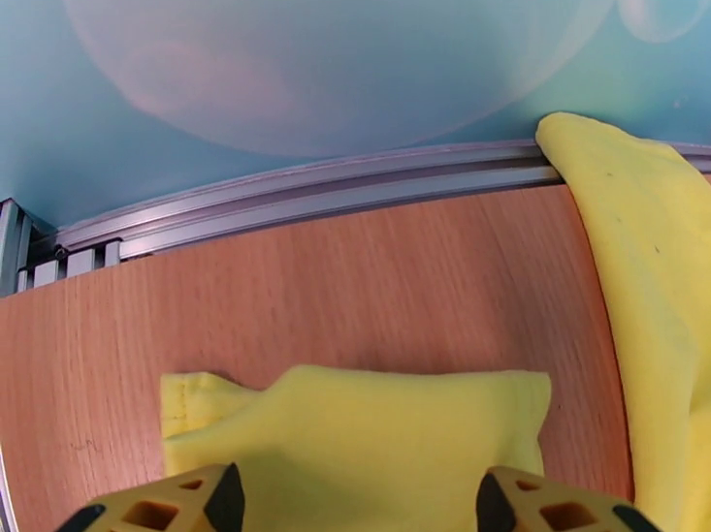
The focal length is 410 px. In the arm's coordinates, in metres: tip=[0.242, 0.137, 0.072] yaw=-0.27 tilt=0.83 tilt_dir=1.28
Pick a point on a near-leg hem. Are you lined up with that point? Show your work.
Near-leg hem: pixel (389, 421)
Where the gripper would land if lowered vertically: (368, 480)
Error right in the picture: about 0.006 m
Error up in the picture: about 0.019 m
Picture right, in the arm's axes = (cos(yaw), sin(yaw)) = (cos(-0.27), sin(-0.27)) = (0.964, -0.267)
Picture up, in the arm's axes = (-sin(yaw), cos(yaw)) = (0.267, 0.964)
Move = error right * picture right + error up * picture up = 0.006 * (0.964, -0.267) + 0.019 * (0.267, 0.964) = (0.011, 0.017) m
Goal = tip + move = (0.242, 0.137) + (0.011, 0.017) = (0.253, 0.154) m
Length of the move = sqrt(0.011^2 + 0.017^2) = 0.02025 m
Lined up (within 0.02 m)? 0.02025 >= 0.02, so no
